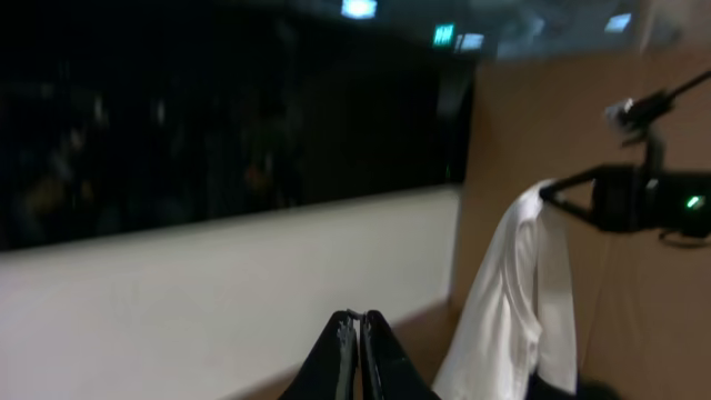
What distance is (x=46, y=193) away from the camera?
535 mm

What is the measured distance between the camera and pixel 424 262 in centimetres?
112.1

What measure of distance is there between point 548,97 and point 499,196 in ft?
0.96

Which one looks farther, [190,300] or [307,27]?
[307,27]

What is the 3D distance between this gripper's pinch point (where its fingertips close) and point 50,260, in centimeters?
62.9

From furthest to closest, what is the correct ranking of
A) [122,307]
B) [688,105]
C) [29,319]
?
[688,105] > [122,307] > [29,319]

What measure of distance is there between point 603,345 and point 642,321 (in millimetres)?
113

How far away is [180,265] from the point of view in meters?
0.64

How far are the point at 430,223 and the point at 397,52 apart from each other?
0.50 meters

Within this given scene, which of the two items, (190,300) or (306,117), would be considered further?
(306,117)

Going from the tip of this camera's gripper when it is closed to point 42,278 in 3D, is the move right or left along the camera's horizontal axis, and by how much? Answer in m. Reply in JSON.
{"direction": "left", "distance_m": 0.459}

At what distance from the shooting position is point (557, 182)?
15.90 inches

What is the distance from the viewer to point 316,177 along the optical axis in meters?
0.83

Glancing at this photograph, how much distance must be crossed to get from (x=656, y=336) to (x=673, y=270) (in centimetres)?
15.6

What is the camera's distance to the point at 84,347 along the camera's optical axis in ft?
1.88

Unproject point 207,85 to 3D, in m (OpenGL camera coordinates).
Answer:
(-0.269, 0.206, -0.641)

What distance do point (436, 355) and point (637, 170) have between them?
2.486 ft

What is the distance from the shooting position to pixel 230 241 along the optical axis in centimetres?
69.4

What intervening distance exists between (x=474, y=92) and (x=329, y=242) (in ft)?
2.01

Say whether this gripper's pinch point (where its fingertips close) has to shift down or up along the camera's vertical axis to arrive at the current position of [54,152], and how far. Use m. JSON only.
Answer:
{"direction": "up", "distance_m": 0.105}

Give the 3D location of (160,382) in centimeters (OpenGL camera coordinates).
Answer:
(-36.7, -33.9, -66.4)

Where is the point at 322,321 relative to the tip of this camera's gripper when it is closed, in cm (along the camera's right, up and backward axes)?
(-8.7, -26.8, -80.1)

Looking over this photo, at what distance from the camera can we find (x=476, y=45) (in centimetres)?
107.5

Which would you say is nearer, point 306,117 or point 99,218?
point 99,218

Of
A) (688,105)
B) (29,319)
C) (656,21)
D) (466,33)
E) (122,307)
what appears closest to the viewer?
(29,319)

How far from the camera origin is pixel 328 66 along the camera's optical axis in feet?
2.58

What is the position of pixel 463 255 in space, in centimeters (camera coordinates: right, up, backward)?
(34.4, -17.7, -117.3)
